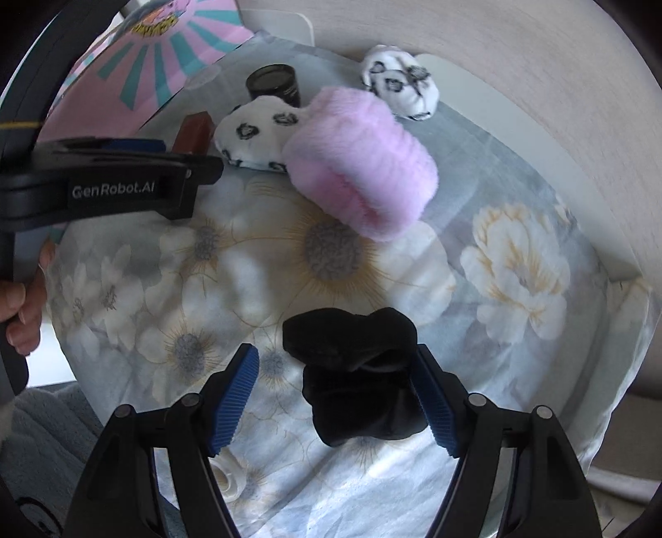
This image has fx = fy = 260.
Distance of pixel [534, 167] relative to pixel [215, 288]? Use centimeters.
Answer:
It's about 32.5 cm.
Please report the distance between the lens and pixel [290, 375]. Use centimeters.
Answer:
Its depth is about 16.5 cm.
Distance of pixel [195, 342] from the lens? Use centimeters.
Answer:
17.1 cm.
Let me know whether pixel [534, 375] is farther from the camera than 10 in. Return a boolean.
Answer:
False
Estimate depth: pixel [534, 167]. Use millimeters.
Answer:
It's about 184 mm away.
